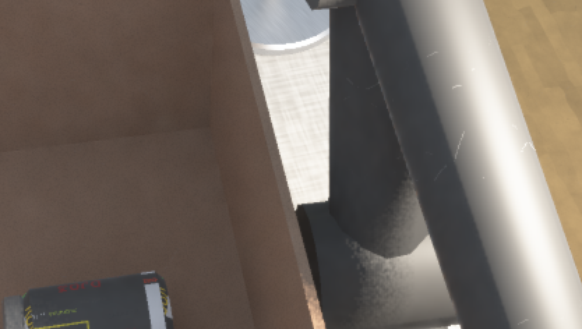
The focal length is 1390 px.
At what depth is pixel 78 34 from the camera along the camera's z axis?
3.551 ft

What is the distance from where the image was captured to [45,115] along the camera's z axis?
1.150 m

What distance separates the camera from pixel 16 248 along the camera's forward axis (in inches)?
44.03

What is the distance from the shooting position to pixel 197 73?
1.148 m

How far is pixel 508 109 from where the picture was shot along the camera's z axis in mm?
807

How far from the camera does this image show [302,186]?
1.179 metres

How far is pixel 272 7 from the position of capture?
128.6 centimetres
